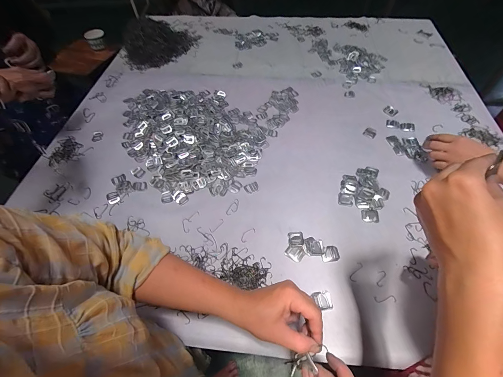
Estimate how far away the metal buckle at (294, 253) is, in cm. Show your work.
Edge pixels: (287, 247), (302, 257)
True size ≈ 3.7 cm
Size in pixels = √((302 − 287)² + (257 − 247)²) = 18 px
Focal length ≈ 250 px
Depth = focal length × true size ÷ size in pixels = 250 × 3.7 ÷ 18 = 51.4 cm
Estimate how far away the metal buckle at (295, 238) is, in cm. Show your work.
Edge pixels: (288, 239), (303, 239)
True size ≈ 3.2 cm
Size in pixels = 303 − 288 = 15 px
Depth = focal length × true size ÷ size in pixels = 250 × 3.2 ÷ 15 = 53.3 cm
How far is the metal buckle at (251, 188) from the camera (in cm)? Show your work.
Edge pixels: (244, 190), (258, 185)
True size ≈ 3.4 cm
Size in pixels = √((258 − 244)² + (190 − 185)²) = 15 px
Depth = focal length × true size ÷ size in pixels = 250 × 3.4 ÷ 15 = 56.7 cm
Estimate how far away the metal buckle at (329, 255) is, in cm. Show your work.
Edge pixels: (321, 256), (340, 256)
True size ≈ 3.7 cm
Size in pixels = 340 − 321 = 19 px
Depth = focal length × true size ÷ size in pixels = 250 × 3.7 ÷ 19 = 48.7 cm
